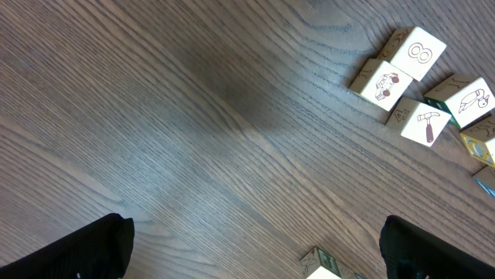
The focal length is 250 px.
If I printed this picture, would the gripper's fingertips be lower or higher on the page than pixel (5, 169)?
Lower

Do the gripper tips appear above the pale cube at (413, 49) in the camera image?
No

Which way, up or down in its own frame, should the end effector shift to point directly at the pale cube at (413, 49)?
Up

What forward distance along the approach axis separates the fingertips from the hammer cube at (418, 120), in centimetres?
About 12 cm

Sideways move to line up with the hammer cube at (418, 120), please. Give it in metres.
Right 0.14 m

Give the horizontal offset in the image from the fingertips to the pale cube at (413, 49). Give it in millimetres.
Right 125 mm

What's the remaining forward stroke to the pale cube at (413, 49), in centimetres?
About 13 cm

